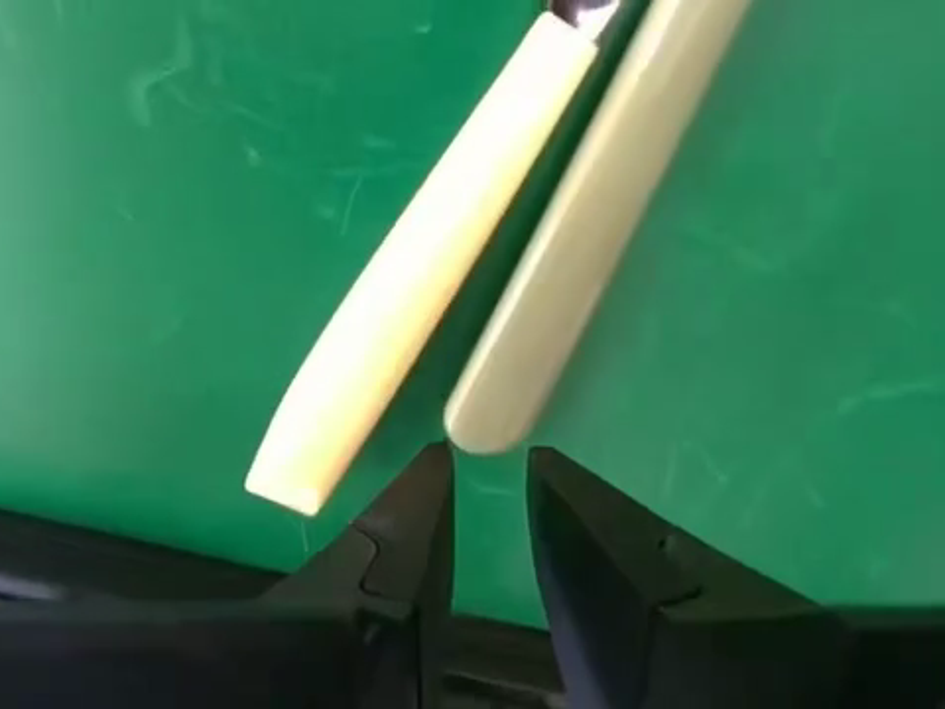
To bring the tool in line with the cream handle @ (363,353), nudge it left.
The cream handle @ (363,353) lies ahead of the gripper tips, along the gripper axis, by 2.2cm.
